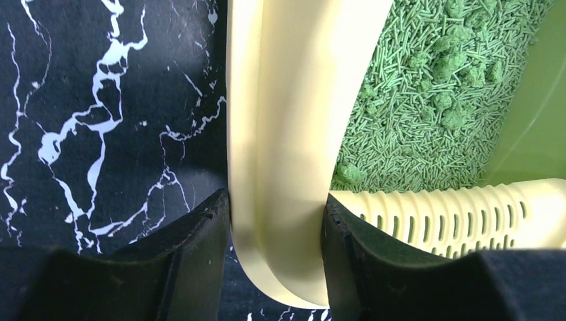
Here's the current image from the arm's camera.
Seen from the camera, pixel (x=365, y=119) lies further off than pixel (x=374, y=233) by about 12.9cm.
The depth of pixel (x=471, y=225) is 19.6cm.
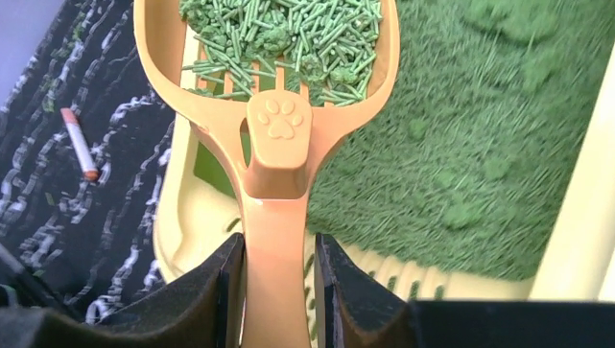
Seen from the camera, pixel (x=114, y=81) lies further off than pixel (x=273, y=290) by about 39.0cm.
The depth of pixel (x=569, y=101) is 26.6cm.
